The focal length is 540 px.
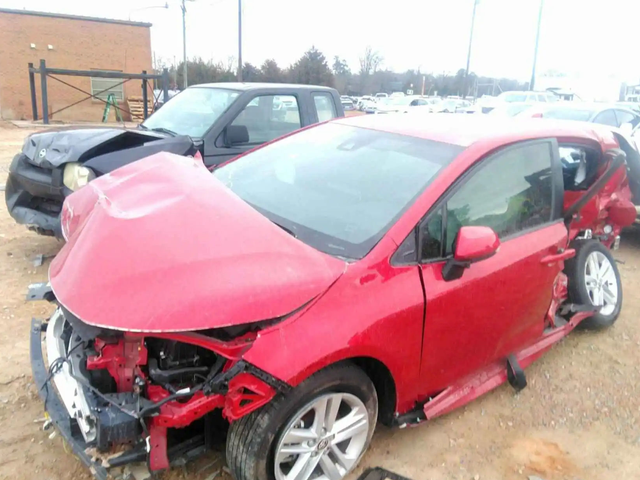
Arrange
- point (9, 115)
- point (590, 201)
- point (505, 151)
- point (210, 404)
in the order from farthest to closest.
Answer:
point (9, 115)
point (590, 201)
point (505, 151)
point (210, 404)

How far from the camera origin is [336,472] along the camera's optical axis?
261 centimetres

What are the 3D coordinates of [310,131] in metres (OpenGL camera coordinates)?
(-0.06, 0.76, -3.79)

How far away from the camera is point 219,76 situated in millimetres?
40422

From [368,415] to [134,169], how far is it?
2.02m

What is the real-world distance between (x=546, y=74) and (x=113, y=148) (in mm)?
51231

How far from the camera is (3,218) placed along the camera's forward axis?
21.9 feet

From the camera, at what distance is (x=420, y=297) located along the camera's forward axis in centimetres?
258

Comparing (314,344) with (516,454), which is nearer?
(314,344)

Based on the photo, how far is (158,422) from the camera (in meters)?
2.11

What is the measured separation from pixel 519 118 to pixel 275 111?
302 centimetres

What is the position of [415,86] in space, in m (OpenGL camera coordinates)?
(10.77, 17.25, -61.08)

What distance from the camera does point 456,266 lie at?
268 centimetres

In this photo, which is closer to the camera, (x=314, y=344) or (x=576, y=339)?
(x=314, y=344)

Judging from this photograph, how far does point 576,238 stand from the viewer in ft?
14.3

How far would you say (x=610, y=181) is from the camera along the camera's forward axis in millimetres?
4434

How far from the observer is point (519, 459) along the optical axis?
9.67 feet

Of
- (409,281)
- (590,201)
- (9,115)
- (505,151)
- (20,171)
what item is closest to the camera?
(409,281)

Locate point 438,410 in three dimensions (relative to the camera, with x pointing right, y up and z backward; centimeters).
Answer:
(64, -91, -286)

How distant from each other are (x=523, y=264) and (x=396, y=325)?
1.05m

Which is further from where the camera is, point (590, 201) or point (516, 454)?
point (590, 201)

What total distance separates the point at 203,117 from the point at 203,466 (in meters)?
4.04

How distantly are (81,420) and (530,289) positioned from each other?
2.52 metres
